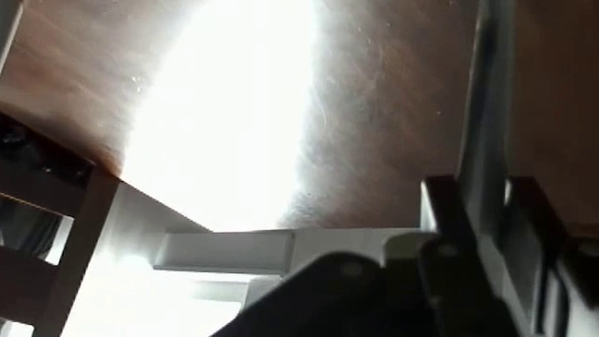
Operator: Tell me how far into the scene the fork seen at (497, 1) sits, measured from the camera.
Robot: 18 cm.
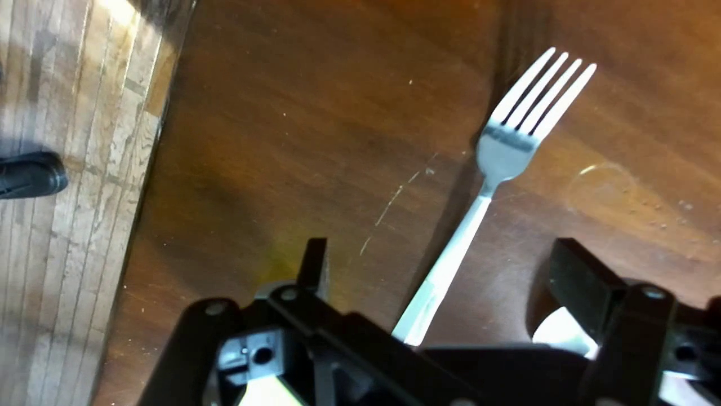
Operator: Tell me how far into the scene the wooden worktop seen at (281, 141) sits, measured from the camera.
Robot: 21 cm.
